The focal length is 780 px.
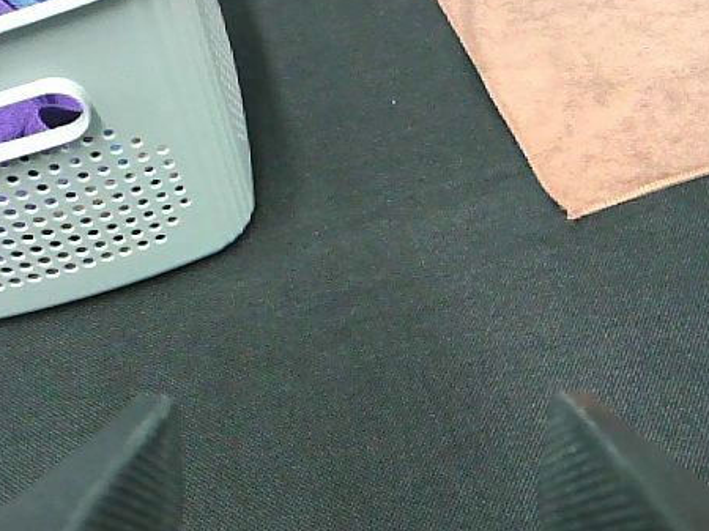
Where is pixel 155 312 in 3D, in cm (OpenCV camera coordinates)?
(-11.5, 2.7, 45.1)

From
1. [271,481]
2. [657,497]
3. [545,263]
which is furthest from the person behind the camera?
[545,263]

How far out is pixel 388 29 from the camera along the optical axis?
1.963ft

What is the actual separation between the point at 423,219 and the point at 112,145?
0.19 meters

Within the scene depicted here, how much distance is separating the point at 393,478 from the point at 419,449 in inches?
0.76

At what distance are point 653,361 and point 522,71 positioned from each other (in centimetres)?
24.3

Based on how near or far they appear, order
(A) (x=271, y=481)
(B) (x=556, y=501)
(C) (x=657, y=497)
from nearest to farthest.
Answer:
(C) (x=657, y=497), (B) (x=556, y=501), (A) (x=271, y=481)

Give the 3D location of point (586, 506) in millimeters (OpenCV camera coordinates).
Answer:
(31, 32, 104)

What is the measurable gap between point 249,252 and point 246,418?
11.1 cm

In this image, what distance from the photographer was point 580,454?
106 millimetres

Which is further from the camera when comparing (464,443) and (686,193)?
(686,193)

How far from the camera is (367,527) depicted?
0.36 metres

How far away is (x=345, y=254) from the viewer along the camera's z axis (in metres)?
0.46

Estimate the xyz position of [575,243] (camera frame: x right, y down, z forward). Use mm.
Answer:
(128, -13, 449)

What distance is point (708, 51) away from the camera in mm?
539

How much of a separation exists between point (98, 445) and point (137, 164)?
12.25 inches

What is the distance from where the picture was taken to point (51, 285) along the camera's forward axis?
0.44 metres

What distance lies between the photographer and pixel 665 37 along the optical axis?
1.813 ft

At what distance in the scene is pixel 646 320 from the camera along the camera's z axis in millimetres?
411

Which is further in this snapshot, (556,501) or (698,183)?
(698,183)

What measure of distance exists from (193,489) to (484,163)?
0.866 feet

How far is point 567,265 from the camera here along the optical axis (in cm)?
44.0
